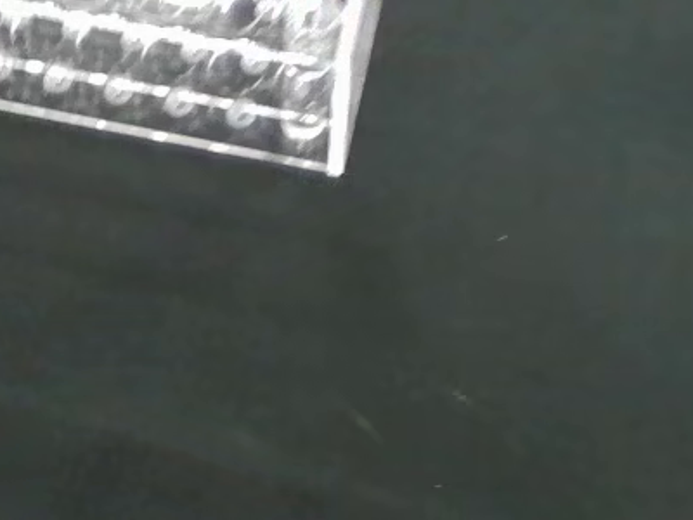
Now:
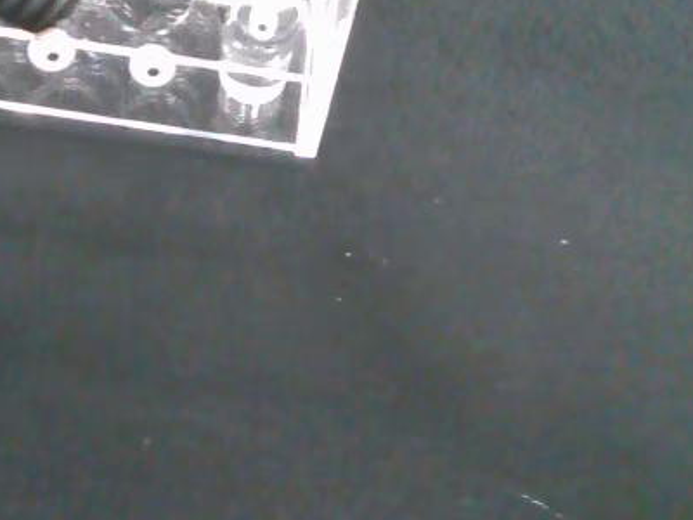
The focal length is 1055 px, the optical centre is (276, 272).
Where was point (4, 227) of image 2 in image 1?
[143, 207]
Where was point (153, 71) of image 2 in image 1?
[241, 117]
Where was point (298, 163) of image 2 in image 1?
[330, 179]
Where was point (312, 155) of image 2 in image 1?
[340, 173]
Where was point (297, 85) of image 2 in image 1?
[329, 128]
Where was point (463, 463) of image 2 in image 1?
[414, 369]
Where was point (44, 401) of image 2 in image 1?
[158, 310]
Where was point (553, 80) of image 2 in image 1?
[506, 134]
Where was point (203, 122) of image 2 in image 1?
[273, 149]
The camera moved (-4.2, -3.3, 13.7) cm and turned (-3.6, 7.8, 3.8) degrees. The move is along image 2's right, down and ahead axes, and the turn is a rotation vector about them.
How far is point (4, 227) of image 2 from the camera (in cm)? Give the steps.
Match in image 1: (143, 207)
Lens distortion: small
With the camera's turn undone = (143, 207) rotated by (3.6, -7.8, -3.8) degrees = (-14, 152)
Shift in y = 152 - 227 = -75 px
Pixels from centre = 152 - 272 = -120 px
Depth = (focal length * move down - pixels from centre * move ahead) / shift = (1055 * (-3.3) - (-120) * 13.7) / (-75) = (-3481.5 - (-1644)) / (-75) = -1837.5 / (-75) = 24.5 cm
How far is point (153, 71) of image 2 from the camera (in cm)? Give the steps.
Match in image 1: (241, 117)
Lens distortion: small
With the camera's turn undone = (241, 117) rotated by (3.6, -7.8, -3.8) degrees = (82, 53)
Shift in x = 82 - 153 = -71 px
Pixels from centre = 82 - 276 = -194 px
Depth = (focal length * move right - pixels from centre * move ahead) / shift = (1055 * (-4.2) - (-194) * 13.7) / (-71) = (-4431 - (-2657.8)) / (-71) = -1773.2 / (-71) = 25.0 cm
